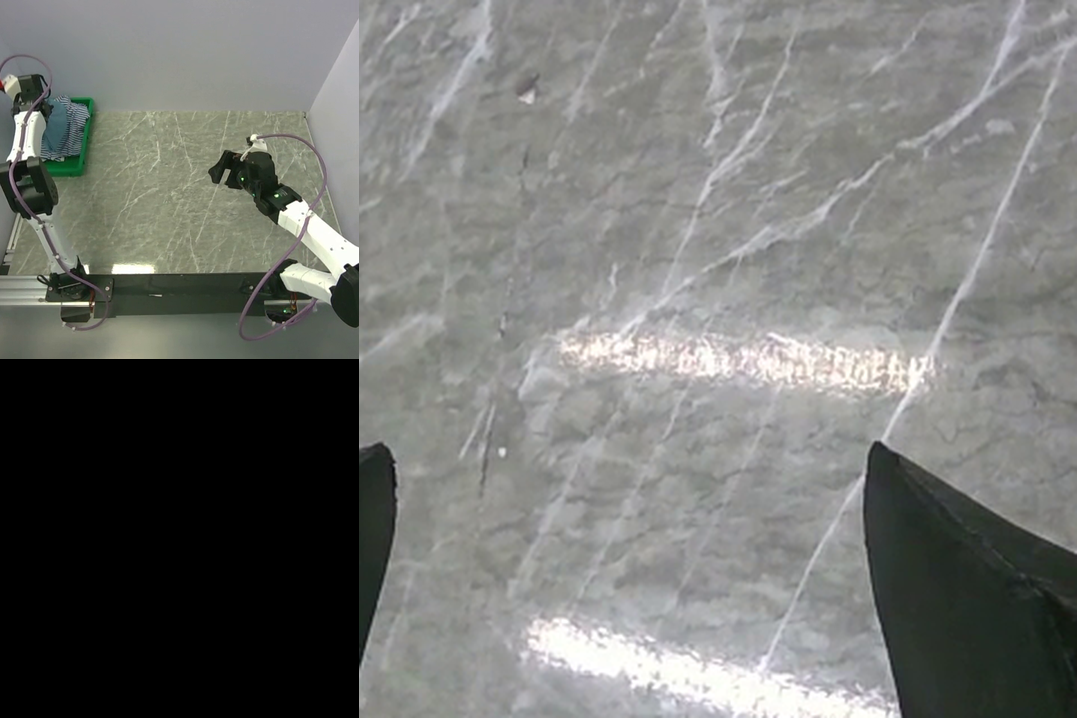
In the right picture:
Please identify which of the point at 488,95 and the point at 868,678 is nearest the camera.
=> the point at 868,678
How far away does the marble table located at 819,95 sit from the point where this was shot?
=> approximately 33.4 centimeters
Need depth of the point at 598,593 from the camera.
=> approximately 34.5 centimeters
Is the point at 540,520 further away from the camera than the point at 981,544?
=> yes
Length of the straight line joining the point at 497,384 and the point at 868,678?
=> approximately 19.1 centimeters
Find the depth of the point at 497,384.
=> approximately 37.7 centimeters
